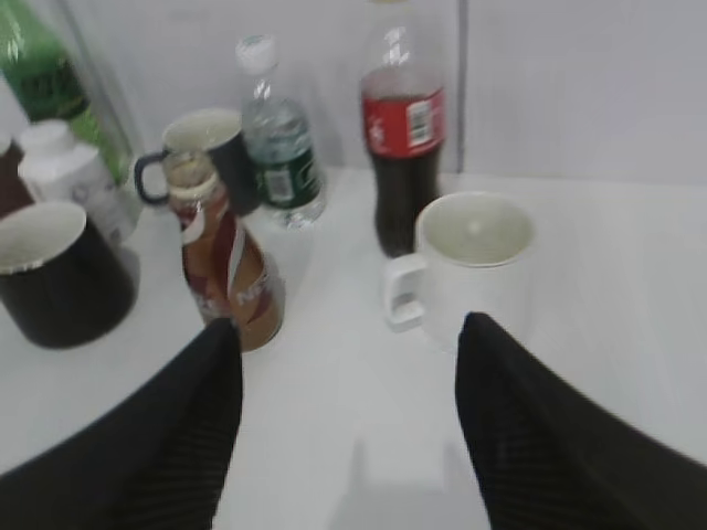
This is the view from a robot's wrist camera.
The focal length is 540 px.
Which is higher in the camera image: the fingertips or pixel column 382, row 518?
the fingertips
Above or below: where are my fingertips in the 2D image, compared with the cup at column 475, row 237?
below
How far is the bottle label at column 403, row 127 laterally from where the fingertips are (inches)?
1.6 right
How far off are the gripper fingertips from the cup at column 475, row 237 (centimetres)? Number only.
29.2
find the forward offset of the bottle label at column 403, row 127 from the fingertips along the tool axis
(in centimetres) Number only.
27.3
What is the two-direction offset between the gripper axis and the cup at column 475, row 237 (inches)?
3.8 right, then 3.4 down
